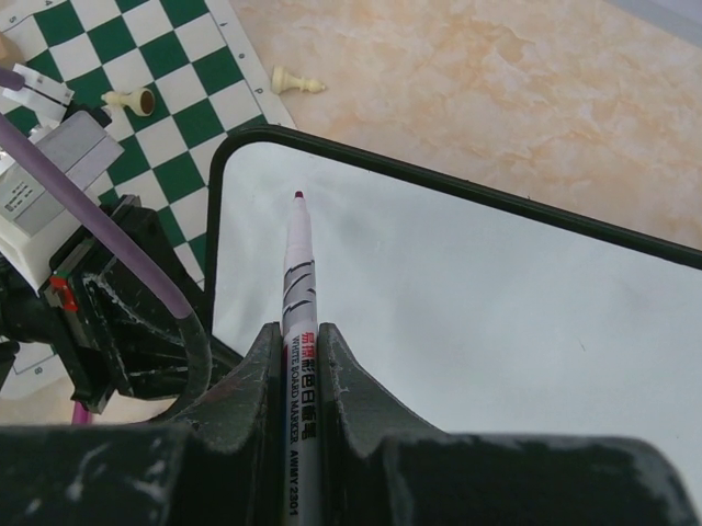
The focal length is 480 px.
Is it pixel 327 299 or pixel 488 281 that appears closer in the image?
pixel 488 281

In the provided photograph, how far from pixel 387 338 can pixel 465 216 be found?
0.260ft

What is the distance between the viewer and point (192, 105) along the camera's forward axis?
41.9cm

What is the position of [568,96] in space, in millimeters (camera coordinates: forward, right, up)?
(433, 192, 147)

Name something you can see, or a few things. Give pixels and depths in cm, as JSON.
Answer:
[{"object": "whiteboard", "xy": [511, 317], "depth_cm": 20.9}, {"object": "white marker", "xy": [297, 286], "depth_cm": 13.9}]

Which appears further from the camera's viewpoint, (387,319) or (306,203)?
(387,319)

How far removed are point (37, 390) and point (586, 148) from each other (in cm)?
52.3

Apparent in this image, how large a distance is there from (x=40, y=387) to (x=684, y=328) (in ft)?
1.49

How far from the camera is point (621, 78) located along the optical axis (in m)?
0.44

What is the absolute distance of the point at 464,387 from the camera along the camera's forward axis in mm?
249

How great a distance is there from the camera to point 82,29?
421 millimetres

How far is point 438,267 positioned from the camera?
195mm

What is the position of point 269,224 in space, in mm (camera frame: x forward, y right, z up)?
(192, -34, 16)

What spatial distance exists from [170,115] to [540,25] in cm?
34.4

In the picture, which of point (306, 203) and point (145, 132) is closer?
point (306, 203)

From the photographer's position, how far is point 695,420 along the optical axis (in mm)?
237

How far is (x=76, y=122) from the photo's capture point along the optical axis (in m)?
0.18

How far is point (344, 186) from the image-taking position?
175mm
